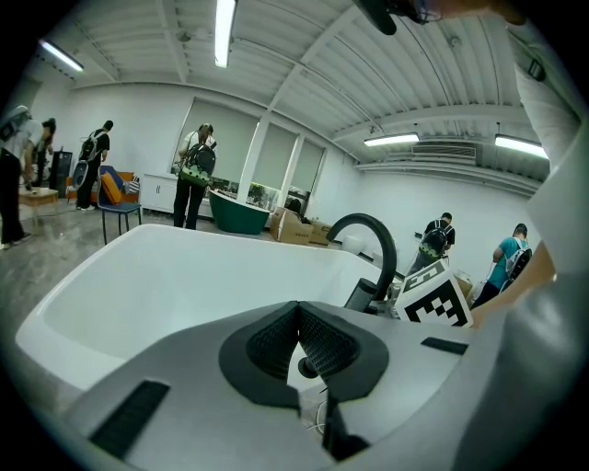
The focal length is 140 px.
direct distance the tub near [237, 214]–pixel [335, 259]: 1.84 m
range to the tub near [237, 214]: 2.25 m
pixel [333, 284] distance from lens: 1.08 m
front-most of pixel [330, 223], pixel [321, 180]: Pixel [321, 180]
